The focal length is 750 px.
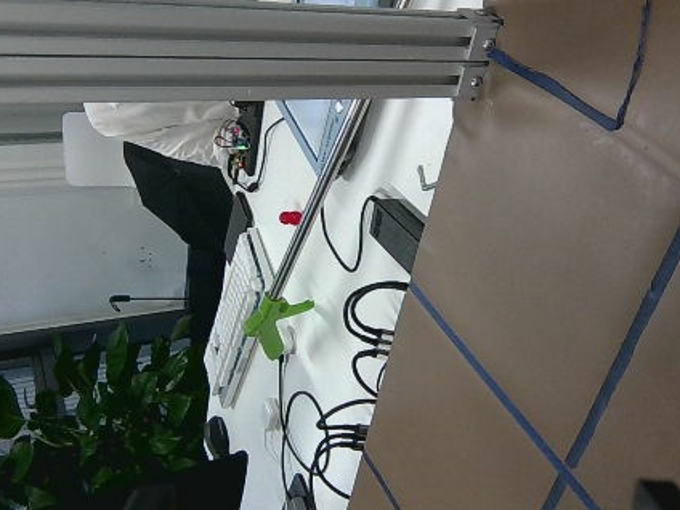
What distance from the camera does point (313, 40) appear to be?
0.501 m

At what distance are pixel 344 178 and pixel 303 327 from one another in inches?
11.30

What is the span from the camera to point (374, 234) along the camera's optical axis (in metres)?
0.874

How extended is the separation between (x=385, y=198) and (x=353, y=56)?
1.277ft

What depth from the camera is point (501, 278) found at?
0.598 metres

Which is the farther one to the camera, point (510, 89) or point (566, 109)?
point (510, 89)

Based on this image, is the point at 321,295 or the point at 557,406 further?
the point at 321,295

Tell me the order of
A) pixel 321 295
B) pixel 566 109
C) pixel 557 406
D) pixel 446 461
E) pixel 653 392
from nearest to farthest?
pixel 653 392
pixel 566 109
pixel 557 406
pixel 446 461
pixel 321 295

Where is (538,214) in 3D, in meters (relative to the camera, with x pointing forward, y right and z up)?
(0.550, 0.146, 0.030)

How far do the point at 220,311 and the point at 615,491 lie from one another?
3.471 feet

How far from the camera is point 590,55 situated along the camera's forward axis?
488 millimetres

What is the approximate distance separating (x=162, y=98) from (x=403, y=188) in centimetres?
42.2

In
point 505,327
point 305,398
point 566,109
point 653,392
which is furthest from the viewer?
point 305,398

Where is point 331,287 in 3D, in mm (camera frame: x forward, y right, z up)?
(1059, -12, -46)

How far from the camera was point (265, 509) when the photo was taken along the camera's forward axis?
1.416 m

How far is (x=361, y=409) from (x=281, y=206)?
37.6 centimetres

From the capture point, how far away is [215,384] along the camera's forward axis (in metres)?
1.560

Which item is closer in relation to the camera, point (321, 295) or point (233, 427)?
point (321, 295)

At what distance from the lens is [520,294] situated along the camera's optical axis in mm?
580

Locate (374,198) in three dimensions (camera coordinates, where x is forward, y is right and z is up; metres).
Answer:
(0.888, 0.041, 0.068)

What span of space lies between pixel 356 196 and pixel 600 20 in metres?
0.509

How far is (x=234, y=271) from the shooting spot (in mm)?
1367

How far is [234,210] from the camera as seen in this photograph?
1.399 metres
